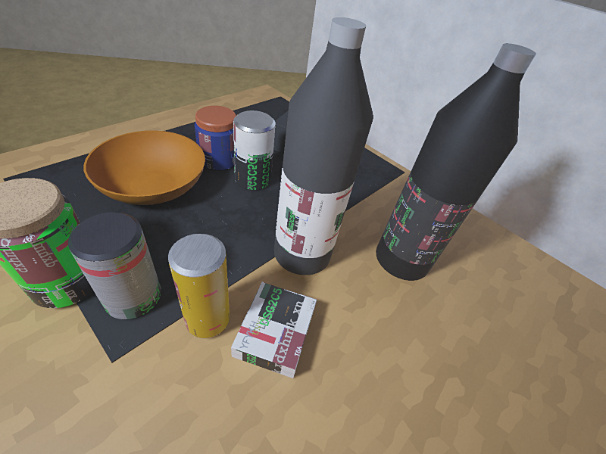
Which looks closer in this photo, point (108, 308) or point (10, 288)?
point (108, 308)

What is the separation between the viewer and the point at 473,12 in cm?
63.6

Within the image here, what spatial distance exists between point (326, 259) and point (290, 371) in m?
0.161

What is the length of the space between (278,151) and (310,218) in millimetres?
330

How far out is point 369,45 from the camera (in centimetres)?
82.0

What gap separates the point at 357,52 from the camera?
291 millimetres

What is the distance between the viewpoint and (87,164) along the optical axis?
50.5cm

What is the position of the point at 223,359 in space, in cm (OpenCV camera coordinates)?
(-9.2, 15.4, 38.1)

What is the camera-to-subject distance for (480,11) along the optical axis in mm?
628

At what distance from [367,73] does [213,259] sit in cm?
74.1

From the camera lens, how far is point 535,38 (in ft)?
1.930

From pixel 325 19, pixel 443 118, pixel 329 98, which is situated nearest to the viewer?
pixel 329 98

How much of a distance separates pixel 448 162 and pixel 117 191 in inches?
19.20

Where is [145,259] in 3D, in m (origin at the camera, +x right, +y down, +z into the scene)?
(-0.171, 0.035, 0.356)

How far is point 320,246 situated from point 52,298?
1.047ft

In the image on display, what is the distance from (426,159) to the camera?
380 millimetres

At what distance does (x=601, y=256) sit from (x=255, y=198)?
0.698m

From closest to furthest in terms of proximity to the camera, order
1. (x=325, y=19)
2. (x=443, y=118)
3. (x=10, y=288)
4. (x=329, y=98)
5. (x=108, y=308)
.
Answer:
(x=329, y=98), (x=443, y=118), (x=108, y=308), (x=10, y=288), (x=325, y=19)

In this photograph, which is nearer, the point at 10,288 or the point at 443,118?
the point at 443,118

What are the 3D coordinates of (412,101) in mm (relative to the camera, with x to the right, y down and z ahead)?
(267, -306, 804)

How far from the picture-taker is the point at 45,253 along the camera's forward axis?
331 mm

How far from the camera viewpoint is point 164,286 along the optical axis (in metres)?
0.434
